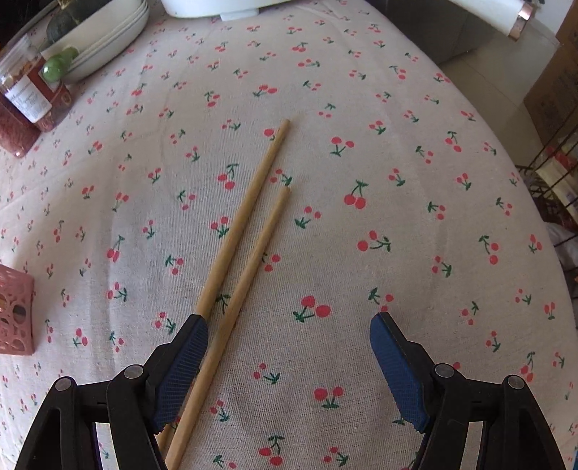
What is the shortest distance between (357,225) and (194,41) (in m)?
0.252

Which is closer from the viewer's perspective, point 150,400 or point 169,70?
point 150,400

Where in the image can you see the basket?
[16,319]

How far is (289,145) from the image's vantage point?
0.158 m

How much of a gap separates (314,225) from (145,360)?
0.398ft

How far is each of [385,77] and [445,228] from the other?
13.0cm

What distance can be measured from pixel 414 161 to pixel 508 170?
0.082 meters

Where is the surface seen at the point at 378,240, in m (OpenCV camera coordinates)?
(0.046, -0.001, 0.136)

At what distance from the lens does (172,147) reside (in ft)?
0.541

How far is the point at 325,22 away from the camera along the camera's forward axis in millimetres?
203

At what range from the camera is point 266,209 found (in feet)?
0.477

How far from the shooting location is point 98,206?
6.15 inches

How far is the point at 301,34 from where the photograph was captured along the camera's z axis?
7.76 inches

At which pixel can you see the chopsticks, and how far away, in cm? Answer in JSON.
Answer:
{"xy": [236, 230], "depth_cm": 14.0}

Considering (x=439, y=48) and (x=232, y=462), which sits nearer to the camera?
(x=232, y=462)

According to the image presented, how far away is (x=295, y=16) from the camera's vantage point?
20.9 centimetres

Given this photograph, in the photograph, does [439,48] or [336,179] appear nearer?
[336,179]

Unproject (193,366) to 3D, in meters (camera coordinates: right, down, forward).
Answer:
(-0.040, 0.051, 0.096)

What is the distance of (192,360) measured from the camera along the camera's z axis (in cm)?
9.6
